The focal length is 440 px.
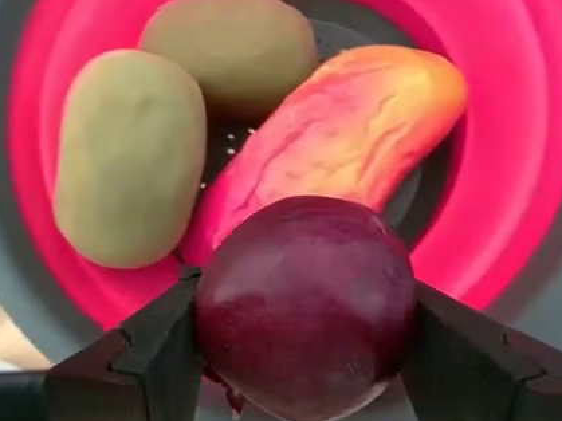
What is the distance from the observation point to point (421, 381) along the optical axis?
0.09 m

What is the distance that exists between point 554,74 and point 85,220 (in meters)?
0.14

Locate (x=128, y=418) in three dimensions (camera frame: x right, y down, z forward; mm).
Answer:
(-19, 26, 53)

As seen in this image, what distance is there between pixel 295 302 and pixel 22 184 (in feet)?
0.36

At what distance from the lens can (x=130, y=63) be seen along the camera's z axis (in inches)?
5.18

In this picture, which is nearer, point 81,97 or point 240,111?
point 81,97

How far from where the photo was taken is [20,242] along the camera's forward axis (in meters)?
0.13

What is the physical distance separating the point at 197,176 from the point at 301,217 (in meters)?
0.06

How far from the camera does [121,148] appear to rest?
0.12 meters

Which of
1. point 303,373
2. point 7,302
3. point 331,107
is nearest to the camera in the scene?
point 303,373

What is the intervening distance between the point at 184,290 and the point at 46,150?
9.6 centimetres

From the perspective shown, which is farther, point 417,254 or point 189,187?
point 417,254

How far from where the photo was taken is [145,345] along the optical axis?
6.7cm

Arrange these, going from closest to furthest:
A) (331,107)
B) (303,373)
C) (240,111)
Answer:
(303,373)
(331,107)
(240,111)

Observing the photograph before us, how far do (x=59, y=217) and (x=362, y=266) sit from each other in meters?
0.10

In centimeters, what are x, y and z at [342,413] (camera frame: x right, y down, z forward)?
(1.2, 4.0, 8.5)

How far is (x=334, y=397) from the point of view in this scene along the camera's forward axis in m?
0.08

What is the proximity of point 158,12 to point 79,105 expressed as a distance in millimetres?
62

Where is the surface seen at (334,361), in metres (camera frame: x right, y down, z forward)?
(0.010, 0.028, 0.080)

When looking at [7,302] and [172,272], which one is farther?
[172,272]

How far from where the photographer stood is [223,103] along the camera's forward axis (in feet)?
0.53

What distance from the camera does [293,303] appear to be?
7.9cm

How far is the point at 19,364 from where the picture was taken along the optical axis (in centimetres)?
34.0
